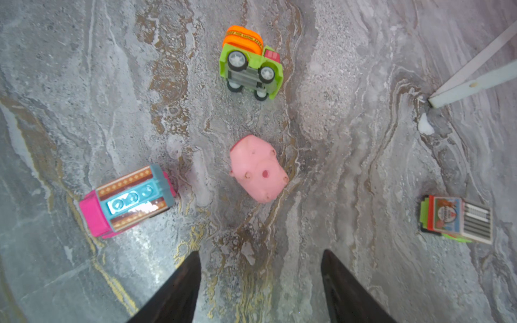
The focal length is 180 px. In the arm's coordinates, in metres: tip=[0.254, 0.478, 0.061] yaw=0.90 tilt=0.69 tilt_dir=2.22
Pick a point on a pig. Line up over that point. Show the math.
Pig: pixel (258, 168)
Going straight down, the gripper lands at: (248, 242)
Gap right in the picture ≈ 0.001 m
Gap up in the picture ≈ 0.048 m
Picture right, in the arm's axes = (cos(yaw), sin(yaw)) = (cos(0.90), sin(0.90)) = (0.622, 0.783)
Picture up, in the arm's axes = (-sin(yaw), cos(yaw)) = (-0.783, 0.622)
Move = gap right * picture right + gap up * picture up = 0.001 * (0.622, 0.783) + 0.048 * (-0.783, 0.622) = (-0.037, 0.031) m
Goal = tip + move = (0.254, 0.478) + (-0.037, 0.031) = (0.217, 0.509) m
Distance to move = sqrt((-0.037)^2 + 0.031^2) = 0.048 m
Lined up already (within 0.02 m)? 0.048 >= 0.02, so no
